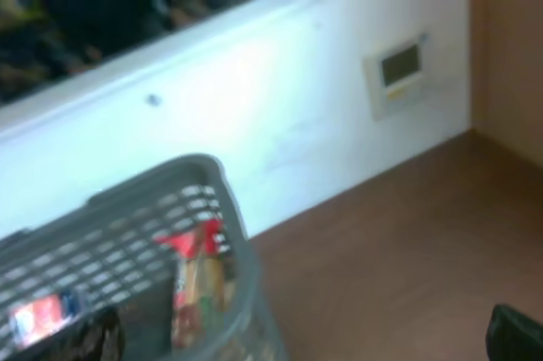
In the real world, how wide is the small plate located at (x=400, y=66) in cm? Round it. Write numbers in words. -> thirteen centimetres
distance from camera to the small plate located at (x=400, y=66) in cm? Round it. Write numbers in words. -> sixty-four centimetres
